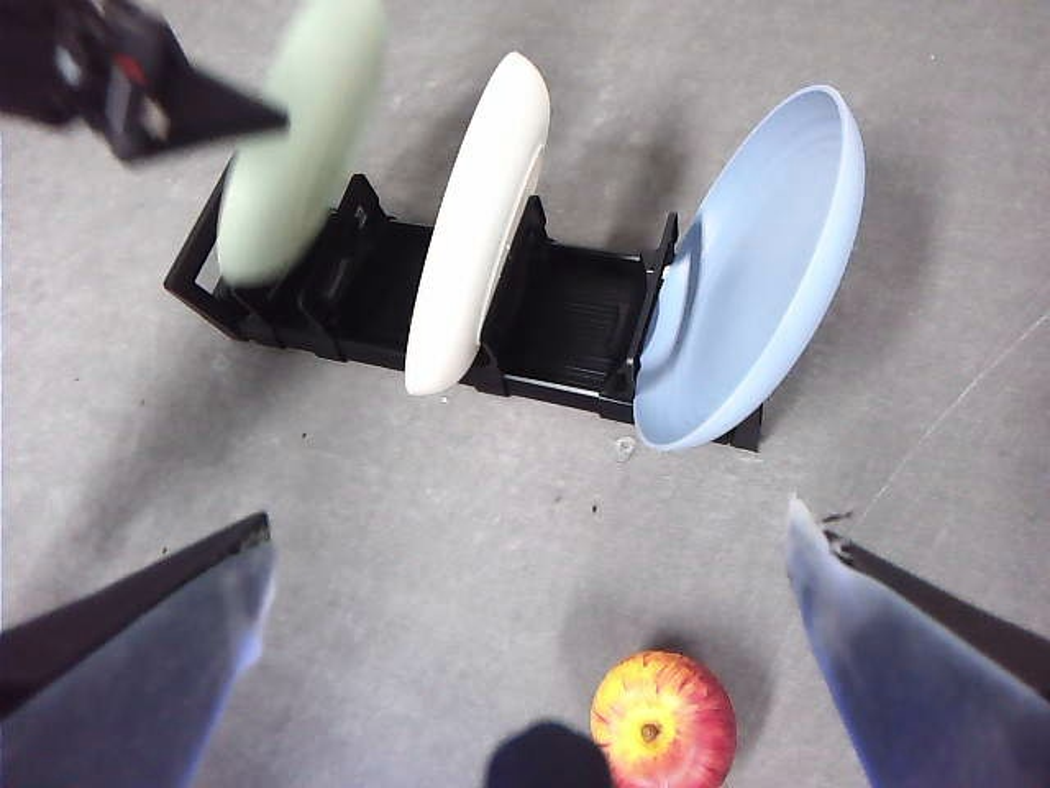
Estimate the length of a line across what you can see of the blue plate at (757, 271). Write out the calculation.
Physical span ~ 18.0 cm
Edges: (663, 449), (844, 103)
Span in pixels = sqrt((844 - 663)**2 + (449 - 103)**2) = 390 px
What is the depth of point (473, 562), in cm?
46.2
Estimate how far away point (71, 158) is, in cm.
71.3
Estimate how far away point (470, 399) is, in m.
0.509
